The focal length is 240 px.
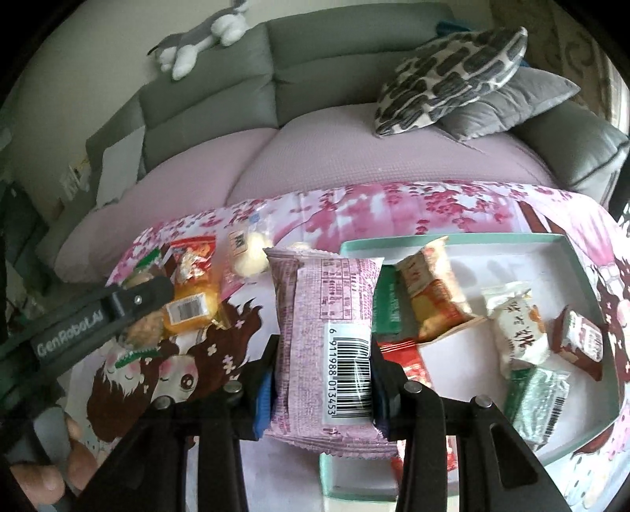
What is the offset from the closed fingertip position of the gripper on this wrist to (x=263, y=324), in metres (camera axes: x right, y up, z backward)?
(-0.059, -0.012, -0.117)

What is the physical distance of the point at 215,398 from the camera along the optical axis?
0.222 feet

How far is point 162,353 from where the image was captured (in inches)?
9.85

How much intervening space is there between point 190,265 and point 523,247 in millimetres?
409

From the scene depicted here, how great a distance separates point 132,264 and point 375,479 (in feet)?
1.66

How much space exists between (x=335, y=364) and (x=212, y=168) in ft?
2.31

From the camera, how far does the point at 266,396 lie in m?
0.08

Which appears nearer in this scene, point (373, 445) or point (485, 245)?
point (373, 445)

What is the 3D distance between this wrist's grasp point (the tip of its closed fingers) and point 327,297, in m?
0.04

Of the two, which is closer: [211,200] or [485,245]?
[485,245]

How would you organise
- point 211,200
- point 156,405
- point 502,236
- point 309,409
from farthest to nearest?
point 211,200
point 502,236
point 309,409
point 156,405

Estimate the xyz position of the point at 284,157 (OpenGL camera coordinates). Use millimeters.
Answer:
(-78, 264, -483)

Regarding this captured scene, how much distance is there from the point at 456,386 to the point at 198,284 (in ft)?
0.93

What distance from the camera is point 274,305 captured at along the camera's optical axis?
10.17 inches

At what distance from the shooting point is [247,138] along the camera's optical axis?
0.73 meters

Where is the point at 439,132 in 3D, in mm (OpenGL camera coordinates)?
(252, 305, -396)

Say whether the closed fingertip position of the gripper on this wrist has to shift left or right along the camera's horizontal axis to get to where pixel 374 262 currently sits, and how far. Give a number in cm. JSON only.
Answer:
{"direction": "right", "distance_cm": 2.6}

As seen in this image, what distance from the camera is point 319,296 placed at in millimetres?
104

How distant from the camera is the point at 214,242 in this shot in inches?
11.47

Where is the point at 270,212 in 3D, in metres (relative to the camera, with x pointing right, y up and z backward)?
(-0.076, 0.102, -0.361)

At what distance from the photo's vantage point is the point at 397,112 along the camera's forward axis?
395 millimetres

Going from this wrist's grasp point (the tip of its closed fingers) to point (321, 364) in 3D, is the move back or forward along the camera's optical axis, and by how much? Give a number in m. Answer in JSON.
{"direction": "back", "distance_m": 0.039}

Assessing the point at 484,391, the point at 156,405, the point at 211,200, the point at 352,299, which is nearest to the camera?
the point at 156,405

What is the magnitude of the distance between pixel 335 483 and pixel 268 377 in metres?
0.14

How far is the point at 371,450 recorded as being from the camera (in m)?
0.09

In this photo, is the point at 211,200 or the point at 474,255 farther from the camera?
the point at 211,200

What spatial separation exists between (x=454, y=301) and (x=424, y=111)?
0.42 m
